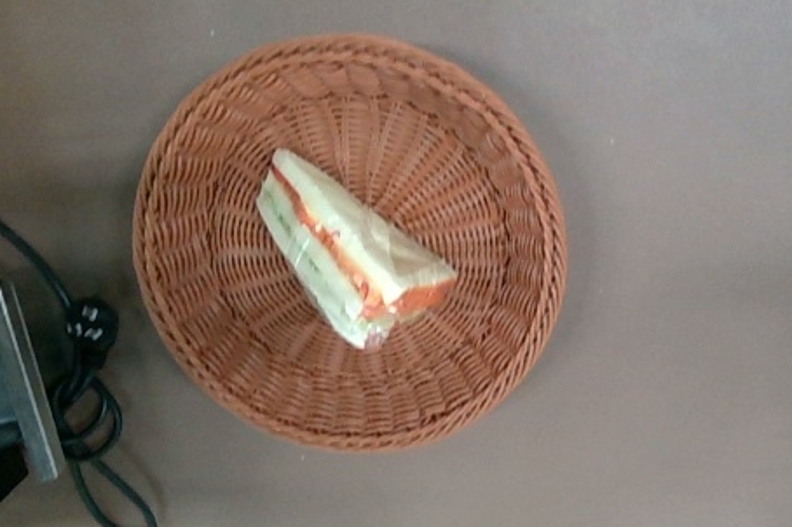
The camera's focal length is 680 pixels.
### Which way should the gripper drift, right or left, to bump into the basket at pixel column 203, row 327?
left

### Should a rope on the basket at pixel column 203, row 327 be pulled rightwards to centre it in the frame?
yes

